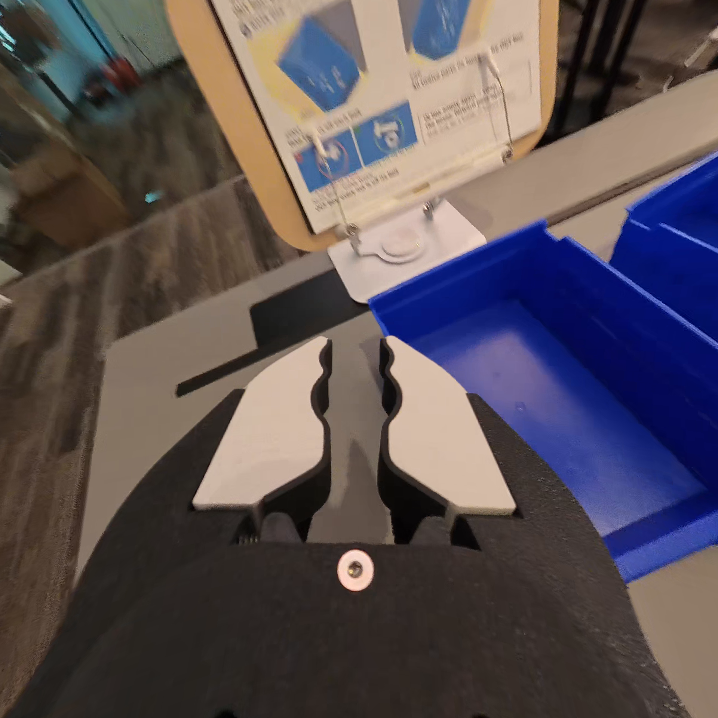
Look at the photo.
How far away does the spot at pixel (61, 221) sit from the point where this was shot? 93.6in
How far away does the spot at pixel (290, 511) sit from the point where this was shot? 2.7in
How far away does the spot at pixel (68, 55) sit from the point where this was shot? 177.2in
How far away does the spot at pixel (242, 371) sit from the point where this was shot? 17.6in
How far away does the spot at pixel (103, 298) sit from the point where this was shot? 78.3in
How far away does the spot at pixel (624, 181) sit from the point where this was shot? 18.2in
